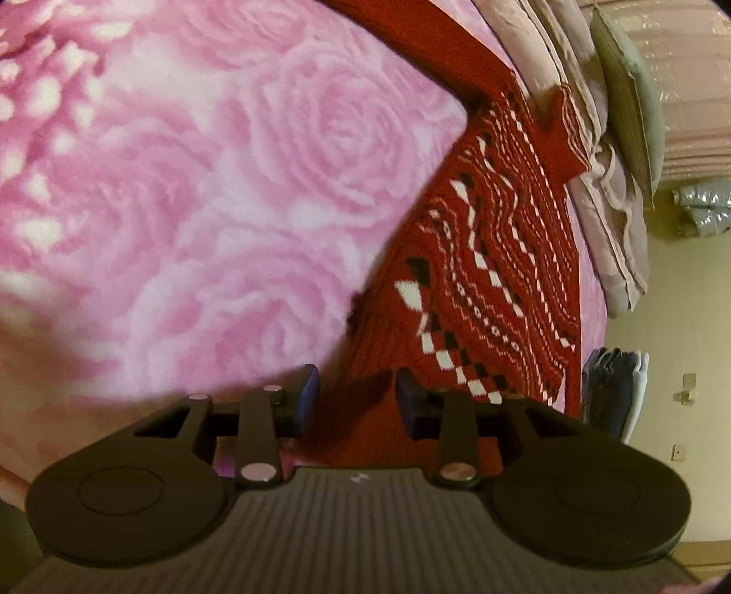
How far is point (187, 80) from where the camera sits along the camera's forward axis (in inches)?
4.47

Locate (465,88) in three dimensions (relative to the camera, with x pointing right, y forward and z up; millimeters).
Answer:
(107, 285, 204)

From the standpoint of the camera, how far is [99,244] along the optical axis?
0.093 m

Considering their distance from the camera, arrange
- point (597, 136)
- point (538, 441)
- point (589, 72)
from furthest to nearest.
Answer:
point (597, 136) > point (589, 72) > point (538, 441)

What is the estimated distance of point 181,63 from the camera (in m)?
0.110

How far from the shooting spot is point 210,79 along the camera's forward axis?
122mm

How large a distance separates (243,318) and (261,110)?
0.098 meters

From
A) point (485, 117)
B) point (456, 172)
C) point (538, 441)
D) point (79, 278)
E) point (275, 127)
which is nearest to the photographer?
point (538, 441)

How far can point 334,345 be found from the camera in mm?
168

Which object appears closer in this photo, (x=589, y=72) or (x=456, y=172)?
(x=456, y=172)

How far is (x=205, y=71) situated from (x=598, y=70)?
2.334 feet

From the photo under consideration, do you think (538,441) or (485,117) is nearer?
(538,441)

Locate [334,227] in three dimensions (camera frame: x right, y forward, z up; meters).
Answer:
(-0.013, 0.171, 0.033)

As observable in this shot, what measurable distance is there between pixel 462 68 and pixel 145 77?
0.297 metres

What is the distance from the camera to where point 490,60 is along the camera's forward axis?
323 mm

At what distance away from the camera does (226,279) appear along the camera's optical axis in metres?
0.130

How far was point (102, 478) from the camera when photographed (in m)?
0.046

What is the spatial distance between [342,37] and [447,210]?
0.474 feet

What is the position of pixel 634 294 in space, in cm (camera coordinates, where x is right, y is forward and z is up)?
(98.9, 92.4, -0.7)

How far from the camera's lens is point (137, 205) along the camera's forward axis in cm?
10.3

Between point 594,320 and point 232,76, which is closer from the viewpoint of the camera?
point 232,76

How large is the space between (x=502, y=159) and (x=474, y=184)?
91 millimetres

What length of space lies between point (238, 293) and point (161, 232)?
0.040 m
